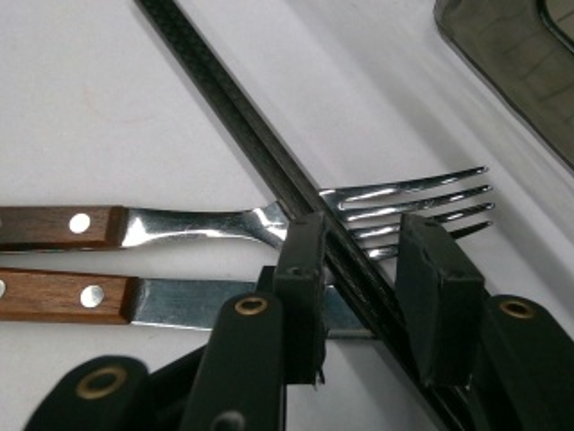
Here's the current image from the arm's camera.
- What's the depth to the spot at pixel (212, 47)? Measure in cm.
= 14.7
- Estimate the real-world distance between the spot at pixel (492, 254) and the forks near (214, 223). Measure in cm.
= 8.3
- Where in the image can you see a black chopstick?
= (239, 117)
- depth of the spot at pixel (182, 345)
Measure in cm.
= 11.3
